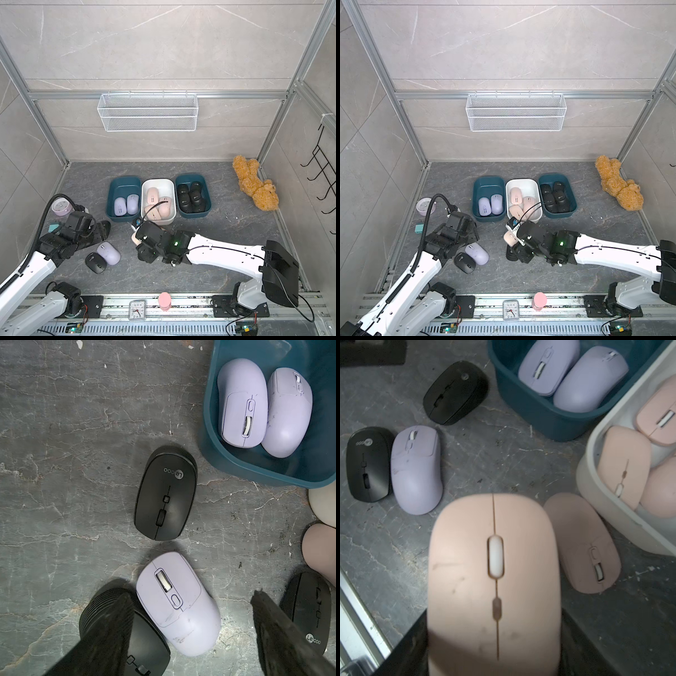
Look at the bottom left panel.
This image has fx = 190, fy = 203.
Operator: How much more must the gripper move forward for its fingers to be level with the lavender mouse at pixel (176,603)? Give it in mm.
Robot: Still 57 millimeters.
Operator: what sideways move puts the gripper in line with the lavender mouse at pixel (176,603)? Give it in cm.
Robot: 1.6 centimeters left to line up with the lavender mouse at pixel (176,603).
